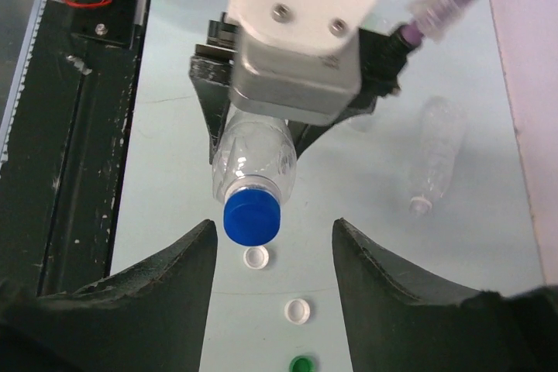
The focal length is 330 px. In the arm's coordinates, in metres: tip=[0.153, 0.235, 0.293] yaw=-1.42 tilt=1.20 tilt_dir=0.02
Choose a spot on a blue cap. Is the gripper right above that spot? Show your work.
Blue cap: pixel (252, 209)
Going straight down, the gripper lands at: (261, 233)
Offset right in the image ≈ -0.007 m
Offset up in the image ≈ 0.010 m
Image right, in the arm's axes = (cos(yaw), sin(yaw)) = (cos(-1.42), sin(-1.42)) = (0.150, -0.989)
Image up, in the arm's axes = (-sin(yaw), cos(yaw)) = (0.989, 0.150)
Move = offset right × image right + offset up × image up = -0.007 × (0.150, -0.989) + 0.010 × (0.989, 0.150) = (0.009, 0.008) m
Target = tip + move = (0.153, 0.235) + (0.009, 0.008) = (0.162, 0.243) m
Distance to move = √(0.009² + 0.008²) = 0.012 m
Lined up (within 0.02 m)? 0.012 < 0.02, so yes
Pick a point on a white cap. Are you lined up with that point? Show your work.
White cap: pixel (297, 309)
Going straight down, the gripper lands at: (261, 233)
Offset right in the image ≈ 0.123 m
Offset up in the image ≈ -0.054 m
Image right, in the arm's axes = (cos(yaw), sin(yaw)) = (cos(-1.42), sin(-1.42)) = (0.150, -0.989)
Image up, in the arm's axes = (-sin(yaw), cos(yaw)) = (0.989, 0.150)
Move = offset right × image right + offset up × image up = 0.123 × (0.150, -0.989) + (-0.054) × (0.989, 0.150) = (-0.035, -0.130) m
Target = tip + move = (0.153, 0.235) + (-0.035, -0.130) = (0.118, 0.105) m
Distance to move = √((-0.035)² + (-0.130)²) = 0.135 m
Lined up (within 0.02 m)? 0.135 ≥ 0.02, so no
